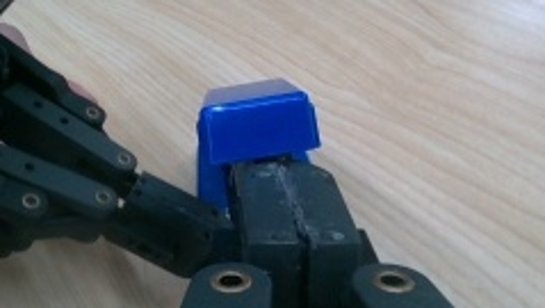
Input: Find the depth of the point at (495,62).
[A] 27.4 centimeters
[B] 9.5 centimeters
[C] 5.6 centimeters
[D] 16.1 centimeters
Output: A
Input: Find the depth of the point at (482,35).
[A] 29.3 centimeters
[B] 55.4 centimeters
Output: A
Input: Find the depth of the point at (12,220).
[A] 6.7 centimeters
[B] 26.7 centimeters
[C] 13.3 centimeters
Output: C
